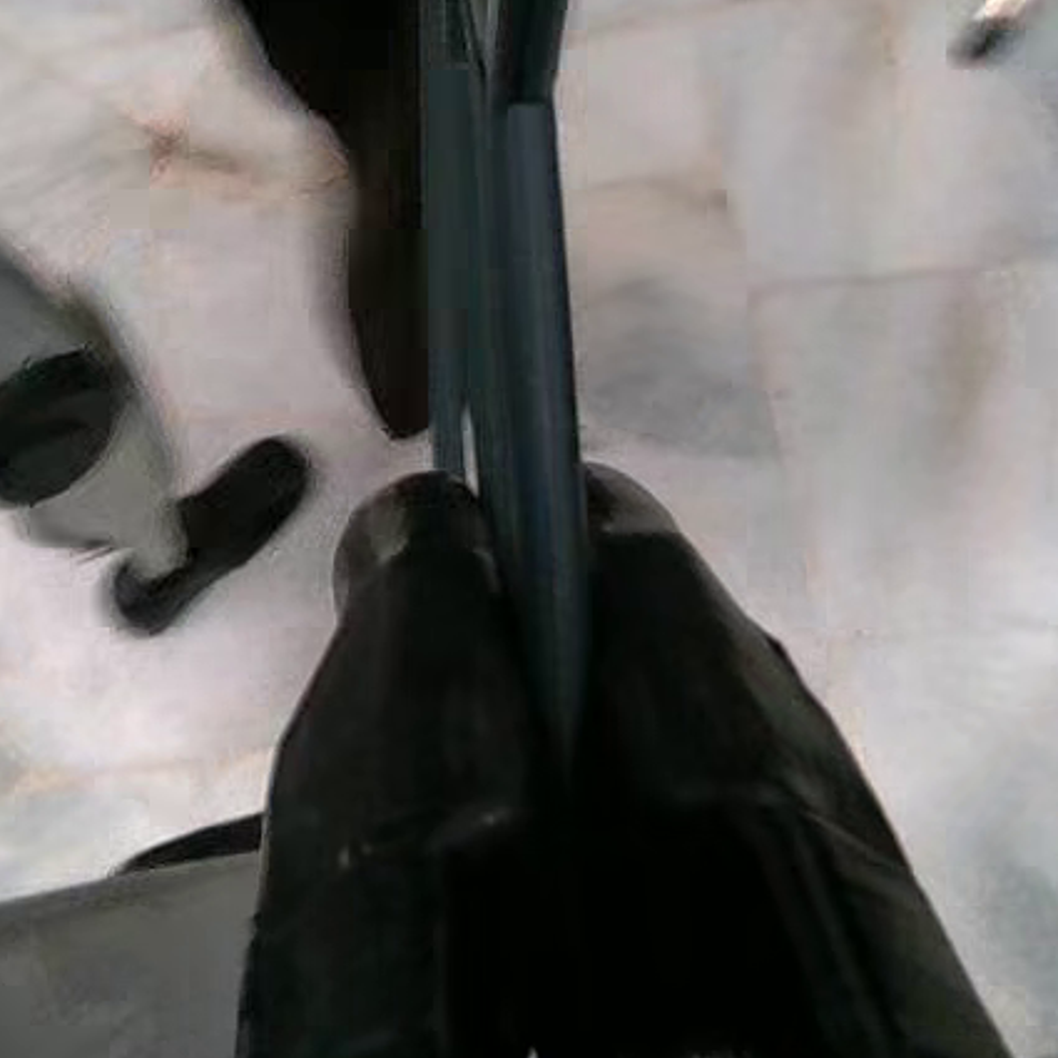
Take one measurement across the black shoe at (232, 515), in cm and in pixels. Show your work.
Physical size ≈ 17.7 cm
Endpoints: (118, 610), (304, 456)
Size in the image = √((304 − 118)² + (610 − 456)²) = 241 px
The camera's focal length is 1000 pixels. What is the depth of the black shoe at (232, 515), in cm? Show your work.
Distance from the camera = focal length × physical size ÷ size in the image = 1000 × 17.7 ÷ 241 = 73.4 cm
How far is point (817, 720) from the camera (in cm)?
6.3
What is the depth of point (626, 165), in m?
0.810
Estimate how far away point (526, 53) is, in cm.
6.8
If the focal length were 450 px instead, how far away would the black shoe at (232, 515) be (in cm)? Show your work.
Distance from the camera = focal length × physical size ÷ size in the image = 450 × 17.7 ÷ 241 = 33.0 cm
